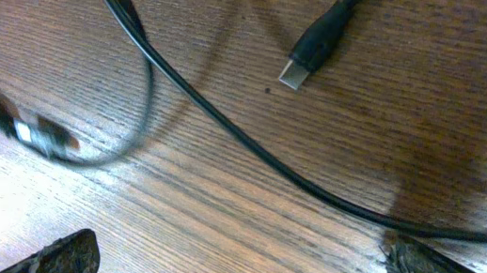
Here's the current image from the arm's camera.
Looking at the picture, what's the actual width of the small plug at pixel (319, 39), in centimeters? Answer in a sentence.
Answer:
Edge to edge, the small plug at pixel (319, 39) spans 1.1 cm.
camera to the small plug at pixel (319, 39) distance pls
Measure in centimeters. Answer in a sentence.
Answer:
The distance from the camera to the small plug at pixel (319, 39) is 9.1 cm.
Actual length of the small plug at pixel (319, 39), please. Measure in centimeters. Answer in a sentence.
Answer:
The estimated length of the small plug at pixel (319, 39) is 2.9 cm.
